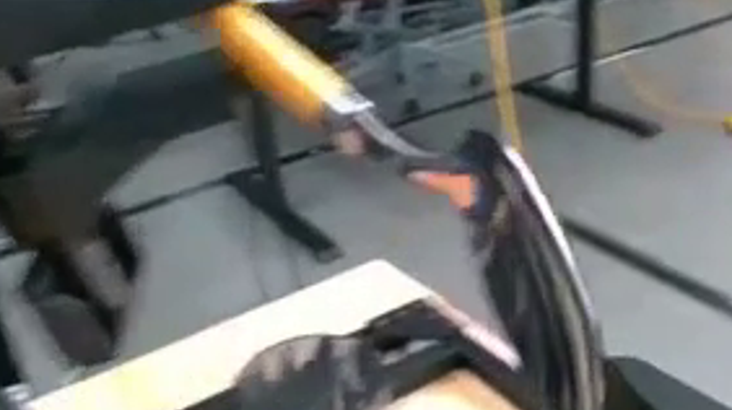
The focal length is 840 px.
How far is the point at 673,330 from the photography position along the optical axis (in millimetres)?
2198

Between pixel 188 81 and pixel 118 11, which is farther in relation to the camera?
pixel 188 81

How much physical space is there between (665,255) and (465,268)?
613 millimetres

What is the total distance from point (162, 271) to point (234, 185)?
0.669 metres

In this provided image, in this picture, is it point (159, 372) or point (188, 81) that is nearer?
point (188, 81)

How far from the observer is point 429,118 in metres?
3.738

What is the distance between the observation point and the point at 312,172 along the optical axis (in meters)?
3.413

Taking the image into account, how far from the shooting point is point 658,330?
2205 mm

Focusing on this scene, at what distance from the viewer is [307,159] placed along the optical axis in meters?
3.518

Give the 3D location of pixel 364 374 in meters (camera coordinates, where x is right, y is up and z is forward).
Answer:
(0.000, -0.107, 0.527)

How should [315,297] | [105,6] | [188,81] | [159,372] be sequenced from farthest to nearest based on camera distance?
[315,297]
[159,372]
[188,81]
[105,6]

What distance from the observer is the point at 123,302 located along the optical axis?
279 millimetres

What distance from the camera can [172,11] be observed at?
0.687 ft

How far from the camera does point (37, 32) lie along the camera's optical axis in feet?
0.670

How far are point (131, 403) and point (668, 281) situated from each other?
2.060 meters

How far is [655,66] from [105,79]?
416.0cm

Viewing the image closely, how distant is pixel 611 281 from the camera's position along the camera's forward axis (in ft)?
8.055

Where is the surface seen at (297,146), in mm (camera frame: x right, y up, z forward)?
(-282, 241, 3586)

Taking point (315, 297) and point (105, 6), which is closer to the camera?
point (105, 6)

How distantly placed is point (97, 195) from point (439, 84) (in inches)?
153.42

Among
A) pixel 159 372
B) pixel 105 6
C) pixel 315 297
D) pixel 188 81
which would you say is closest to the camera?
pixel 105 6

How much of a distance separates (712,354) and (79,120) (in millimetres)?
2130

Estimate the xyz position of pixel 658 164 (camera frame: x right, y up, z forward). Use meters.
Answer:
(1.095, 0.148, 3.114)
